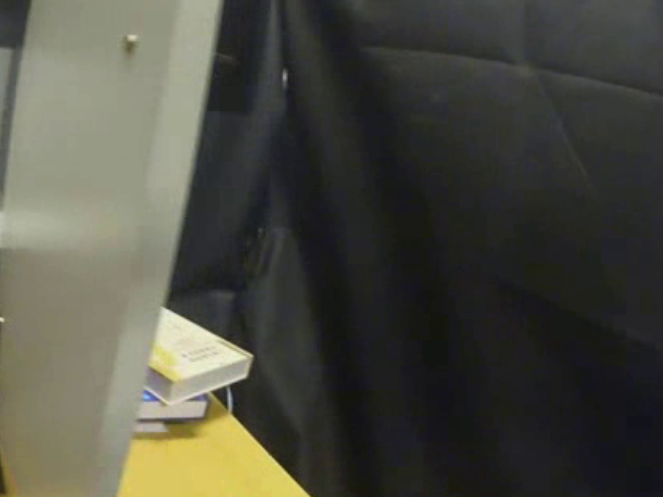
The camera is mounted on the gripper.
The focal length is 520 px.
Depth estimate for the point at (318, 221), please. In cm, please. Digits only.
101.9
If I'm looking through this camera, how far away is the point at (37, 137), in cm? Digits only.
26.1
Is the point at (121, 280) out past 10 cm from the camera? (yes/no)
Yes.
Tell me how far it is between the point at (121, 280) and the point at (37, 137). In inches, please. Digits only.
6.6
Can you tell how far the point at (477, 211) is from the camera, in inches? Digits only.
31.1
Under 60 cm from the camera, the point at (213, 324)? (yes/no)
No.
